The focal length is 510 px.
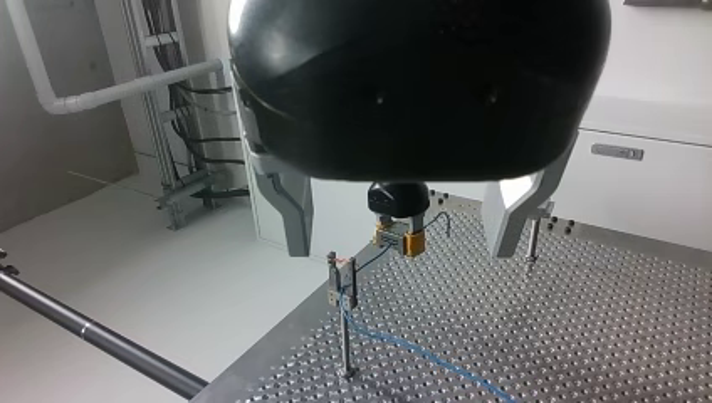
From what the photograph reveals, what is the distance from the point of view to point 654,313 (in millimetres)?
703

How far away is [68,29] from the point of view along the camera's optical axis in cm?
241.0

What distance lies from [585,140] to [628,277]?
62.3 centimetres

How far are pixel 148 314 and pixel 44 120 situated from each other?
127.7 centimetres

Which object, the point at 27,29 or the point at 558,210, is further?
the point at 27,29

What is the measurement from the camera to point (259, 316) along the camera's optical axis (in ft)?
5.89

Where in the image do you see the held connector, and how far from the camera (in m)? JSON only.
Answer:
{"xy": [402, 240], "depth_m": 0.655}

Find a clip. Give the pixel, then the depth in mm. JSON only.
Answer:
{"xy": [341, 281], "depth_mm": 563}

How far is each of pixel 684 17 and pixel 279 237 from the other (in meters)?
1.56

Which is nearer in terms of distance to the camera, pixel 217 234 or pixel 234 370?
pixel 234 370

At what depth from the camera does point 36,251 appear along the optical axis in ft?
7.32

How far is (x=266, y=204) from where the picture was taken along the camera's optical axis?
211.8 centimetres

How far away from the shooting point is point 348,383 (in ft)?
1.98

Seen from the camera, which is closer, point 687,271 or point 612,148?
point 687,271

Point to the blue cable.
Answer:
(420, 353)

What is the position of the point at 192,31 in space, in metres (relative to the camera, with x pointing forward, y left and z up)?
(2.196, 0.720, 0.778)

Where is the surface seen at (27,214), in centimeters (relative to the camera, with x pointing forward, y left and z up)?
(248.1, 161.1, -0.7)

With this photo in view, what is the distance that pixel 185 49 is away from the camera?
225.0 cm

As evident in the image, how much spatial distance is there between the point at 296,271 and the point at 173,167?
752 mm

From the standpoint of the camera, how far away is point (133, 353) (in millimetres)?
699
